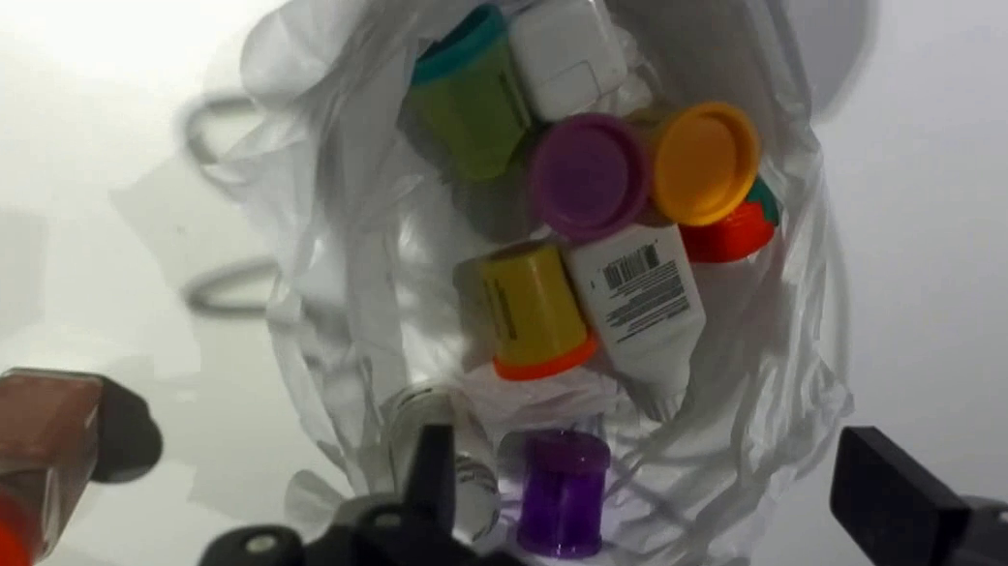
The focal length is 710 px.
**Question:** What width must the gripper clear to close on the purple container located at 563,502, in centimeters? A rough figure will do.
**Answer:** 4 cm

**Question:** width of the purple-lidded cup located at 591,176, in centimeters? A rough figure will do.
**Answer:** 5 cm

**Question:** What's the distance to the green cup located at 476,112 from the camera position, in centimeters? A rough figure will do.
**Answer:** 28 cm

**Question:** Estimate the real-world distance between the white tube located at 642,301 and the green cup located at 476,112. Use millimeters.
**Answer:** 119 mm

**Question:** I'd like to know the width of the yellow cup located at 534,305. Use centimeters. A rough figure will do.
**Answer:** 4 cm

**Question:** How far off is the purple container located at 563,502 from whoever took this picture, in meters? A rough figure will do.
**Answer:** 0.36 m

